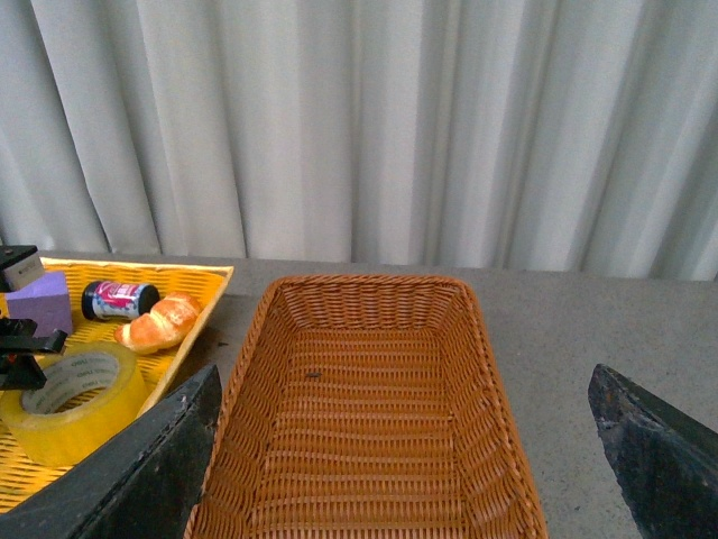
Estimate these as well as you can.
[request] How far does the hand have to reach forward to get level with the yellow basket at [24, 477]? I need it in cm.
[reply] 16.6
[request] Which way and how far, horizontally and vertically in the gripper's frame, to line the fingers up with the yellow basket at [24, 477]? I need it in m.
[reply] left: 0.298, then down: 0.273
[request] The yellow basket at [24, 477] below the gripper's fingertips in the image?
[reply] yes
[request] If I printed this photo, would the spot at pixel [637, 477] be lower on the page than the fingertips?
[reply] yes
